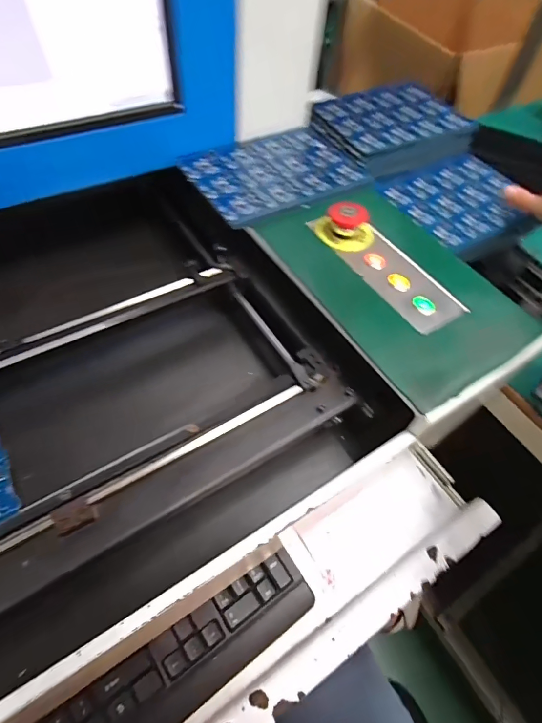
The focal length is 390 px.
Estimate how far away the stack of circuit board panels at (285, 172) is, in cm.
46.2
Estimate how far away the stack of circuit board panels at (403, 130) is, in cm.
53.9
